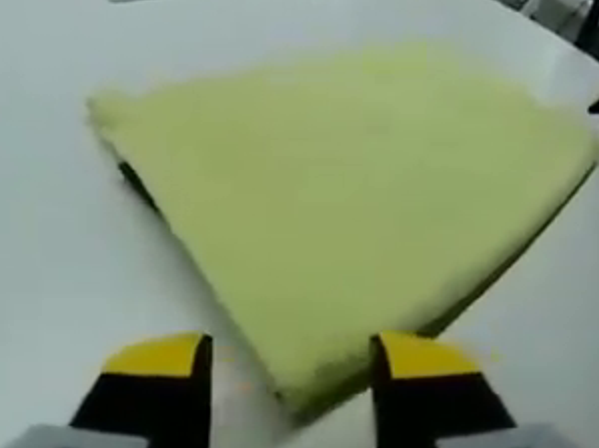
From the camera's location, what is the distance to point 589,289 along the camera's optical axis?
8.70 inches

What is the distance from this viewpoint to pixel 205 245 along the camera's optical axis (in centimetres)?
18.9

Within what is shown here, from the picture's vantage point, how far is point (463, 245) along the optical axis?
0.219m

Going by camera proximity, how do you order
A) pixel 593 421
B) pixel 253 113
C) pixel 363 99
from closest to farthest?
pixel 593 421, pixel 253 113, pixel 363 99

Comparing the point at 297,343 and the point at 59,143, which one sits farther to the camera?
the point at 59,143

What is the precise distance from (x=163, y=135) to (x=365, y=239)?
0.432ft

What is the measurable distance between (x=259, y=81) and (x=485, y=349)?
23.8 cm

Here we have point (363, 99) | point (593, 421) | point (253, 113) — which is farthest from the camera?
point (363, 99)

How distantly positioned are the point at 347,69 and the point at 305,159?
14.1 cm

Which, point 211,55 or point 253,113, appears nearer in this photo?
point 253,113

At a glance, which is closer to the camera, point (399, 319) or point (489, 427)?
point (489, 427)

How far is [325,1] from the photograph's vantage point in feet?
1.598

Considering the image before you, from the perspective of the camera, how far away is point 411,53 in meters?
0.397

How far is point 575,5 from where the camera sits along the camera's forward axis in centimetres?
157.6

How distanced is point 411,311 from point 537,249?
0.380 feet

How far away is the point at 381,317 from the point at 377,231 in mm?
53

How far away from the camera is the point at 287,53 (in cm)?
36.0

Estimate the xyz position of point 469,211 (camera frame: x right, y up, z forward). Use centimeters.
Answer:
(10.2, 0.6, 24.0)

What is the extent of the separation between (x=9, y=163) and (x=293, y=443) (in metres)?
0.215

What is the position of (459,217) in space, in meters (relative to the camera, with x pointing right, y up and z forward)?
(0.093, 0.002, 0.234)

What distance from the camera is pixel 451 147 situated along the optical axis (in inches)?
11.18

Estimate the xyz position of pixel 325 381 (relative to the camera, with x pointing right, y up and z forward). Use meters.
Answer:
(0.010, -0.061, 0.155)

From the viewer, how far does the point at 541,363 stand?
182mm
